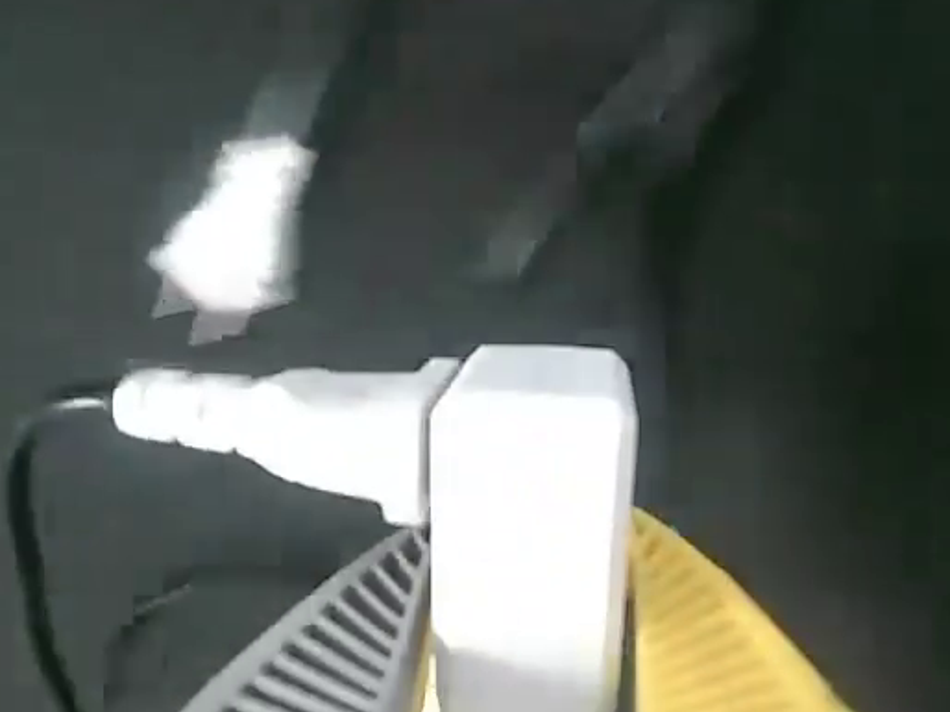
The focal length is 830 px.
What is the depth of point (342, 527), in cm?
25.5
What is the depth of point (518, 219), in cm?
21.5
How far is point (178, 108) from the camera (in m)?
0.264
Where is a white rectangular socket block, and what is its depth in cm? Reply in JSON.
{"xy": [533, 444], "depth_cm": 10.6}
